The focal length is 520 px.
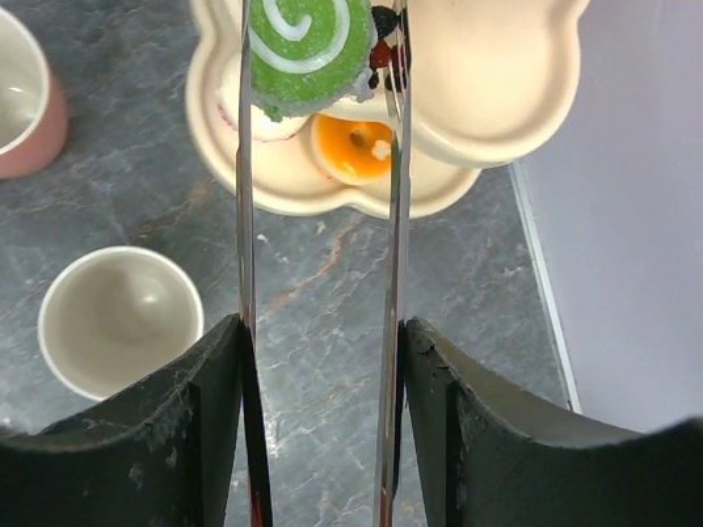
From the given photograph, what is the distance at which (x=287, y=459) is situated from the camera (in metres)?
0.396

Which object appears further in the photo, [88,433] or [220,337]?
[220,337]

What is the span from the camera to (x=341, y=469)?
41.1 centimetres

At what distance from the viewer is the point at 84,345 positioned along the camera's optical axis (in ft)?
0.984

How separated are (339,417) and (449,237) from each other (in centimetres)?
17.7

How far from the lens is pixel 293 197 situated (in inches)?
15.33

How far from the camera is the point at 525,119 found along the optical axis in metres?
0.301

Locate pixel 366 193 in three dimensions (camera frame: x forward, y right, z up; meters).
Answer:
(0.405, 0.011, 0.055)

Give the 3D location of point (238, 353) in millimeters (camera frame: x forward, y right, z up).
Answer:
(131, -29, -23)

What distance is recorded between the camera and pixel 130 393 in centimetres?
9.0

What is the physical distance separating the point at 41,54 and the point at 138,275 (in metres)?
0.158

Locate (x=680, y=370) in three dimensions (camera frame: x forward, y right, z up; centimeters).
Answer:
(43.0, 27.1, -8.8)

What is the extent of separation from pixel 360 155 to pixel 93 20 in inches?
8.27

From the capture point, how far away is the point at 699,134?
358 millimetres

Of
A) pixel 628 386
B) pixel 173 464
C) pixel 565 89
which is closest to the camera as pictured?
pixel 173 464

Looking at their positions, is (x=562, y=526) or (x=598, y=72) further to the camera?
(x=598, y=72)

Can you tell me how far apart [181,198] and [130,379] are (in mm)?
136

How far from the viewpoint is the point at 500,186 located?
466 mm

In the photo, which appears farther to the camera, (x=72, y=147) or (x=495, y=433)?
(x=72, y=147)

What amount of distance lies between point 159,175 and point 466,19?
22.9 cm

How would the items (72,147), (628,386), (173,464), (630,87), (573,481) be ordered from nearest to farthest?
(573,481) → (173,464) → (72,147) → (630,87) → (628,386)

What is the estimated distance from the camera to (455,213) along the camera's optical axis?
1.475 feet

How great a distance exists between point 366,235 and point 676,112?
238 millimetres
